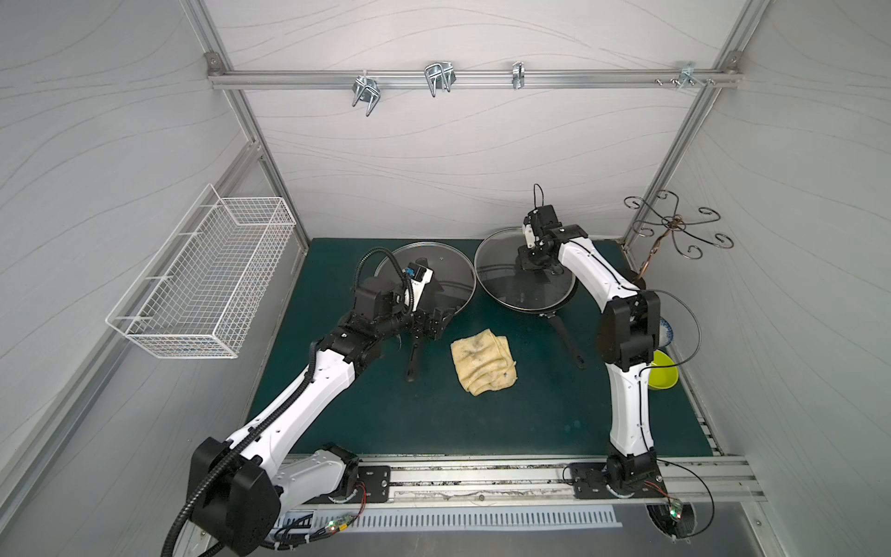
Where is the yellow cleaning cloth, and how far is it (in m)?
(484, 362), 0.922 m
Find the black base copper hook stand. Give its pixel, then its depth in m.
(668, 221), 0.845 m
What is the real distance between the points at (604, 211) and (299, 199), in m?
1.04
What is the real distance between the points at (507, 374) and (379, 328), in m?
0.43
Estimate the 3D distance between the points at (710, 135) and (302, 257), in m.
1.31
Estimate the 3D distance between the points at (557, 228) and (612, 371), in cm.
31.4
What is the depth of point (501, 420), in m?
0.85
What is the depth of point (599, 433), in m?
0.82
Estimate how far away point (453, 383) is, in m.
0.90
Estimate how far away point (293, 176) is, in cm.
104.6
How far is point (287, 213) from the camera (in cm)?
79.6
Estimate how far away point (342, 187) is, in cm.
107.8
